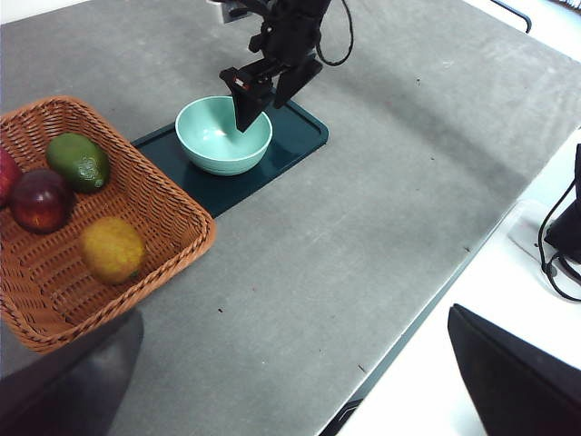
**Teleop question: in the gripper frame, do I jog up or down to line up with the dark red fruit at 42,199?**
down

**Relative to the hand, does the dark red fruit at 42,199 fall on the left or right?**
left

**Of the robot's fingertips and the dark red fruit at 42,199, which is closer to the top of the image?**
the dark red fruit at 42,199

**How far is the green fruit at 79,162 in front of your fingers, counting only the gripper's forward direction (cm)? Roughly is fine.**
34

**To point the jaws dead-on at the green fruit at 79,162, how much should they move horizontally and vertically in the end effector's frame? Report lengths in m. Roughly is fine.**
left 0.24, down 0.03

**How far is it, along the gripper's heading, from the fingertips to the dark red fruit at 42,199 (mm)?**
291

